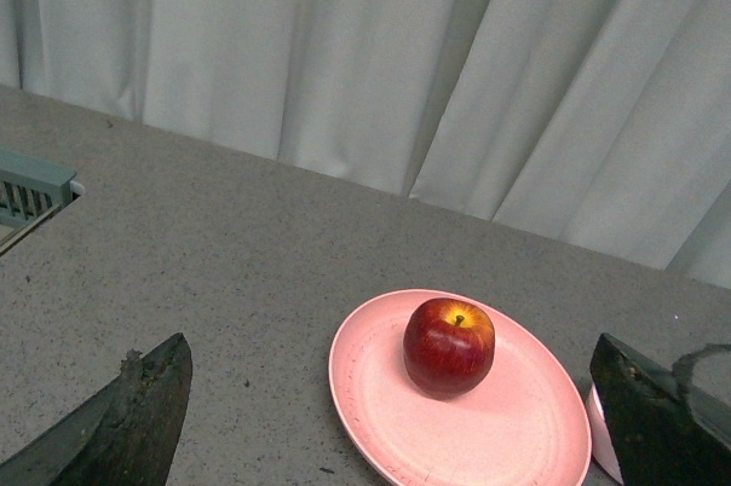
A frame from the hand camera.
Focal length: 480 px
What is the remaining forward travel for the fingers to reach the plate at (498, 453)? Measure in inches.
approx. 7.0 inches
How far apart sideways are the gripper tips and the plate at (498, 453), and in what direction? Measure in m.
0.115 metres right
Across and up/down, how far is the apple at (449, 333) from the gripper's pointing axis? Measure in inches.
2.9 inches right; 6.8 inches down
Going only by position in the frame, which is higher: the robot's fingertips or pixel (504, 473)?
the robot's fingertips
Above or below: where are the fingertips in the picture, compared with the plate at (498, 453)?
above
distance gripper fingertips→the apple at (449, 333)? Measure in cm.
approx. 29.2 centimetres
